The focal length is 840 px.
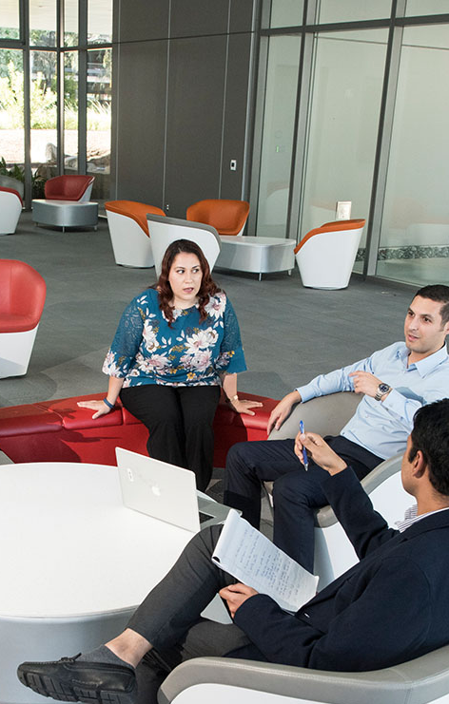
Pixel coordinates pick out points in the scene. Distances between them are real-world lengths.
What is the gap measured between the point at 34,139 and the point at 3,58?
1620mm

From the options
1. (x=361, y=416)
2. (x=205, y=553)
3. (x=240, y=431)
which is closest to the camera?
(x=205, y=553)

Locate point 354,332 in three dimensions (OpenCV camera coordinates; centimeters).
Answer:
(124, -18, 807)

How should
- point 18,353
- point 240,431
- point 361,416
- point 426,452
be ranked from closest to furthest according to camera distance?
point 426,452, point 361,416, point 240,431, point 18,353

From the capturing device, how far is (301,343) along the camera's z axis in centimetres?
753

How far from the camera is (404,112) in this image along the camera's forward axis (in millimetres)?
10131

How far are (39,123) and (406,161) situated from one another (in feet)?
29.0

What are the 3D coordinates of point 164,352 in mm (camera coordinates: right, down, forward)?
(-302, 0, 4170)

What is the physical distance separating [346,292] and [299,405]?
21.0ft

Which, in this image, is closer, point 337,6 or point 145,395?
point 145,395

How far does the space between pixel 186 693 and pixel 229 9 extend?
11.7 metres

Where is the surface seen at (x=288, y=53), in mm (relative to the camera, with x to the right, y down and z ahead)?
(882, -4119, 11550)

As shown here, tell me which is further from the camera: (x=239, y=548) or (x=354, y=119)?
(x=354, y=119)

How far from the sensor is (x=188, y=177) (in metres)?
13.3

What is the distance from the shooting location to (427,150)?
9.91 meters

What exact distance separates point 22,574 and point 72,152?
14923 mm

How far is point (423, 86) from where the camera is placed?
9878mm

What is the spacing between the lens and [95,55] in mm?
15444

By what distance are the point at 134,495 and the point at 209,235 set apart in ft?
22.2

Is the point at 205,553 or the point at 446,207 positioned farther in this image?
the point at 446,207

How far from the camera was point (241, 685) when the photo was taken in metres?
1.87

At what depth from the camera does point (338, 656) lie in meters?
1.84

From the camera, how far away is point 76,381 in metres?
6.05
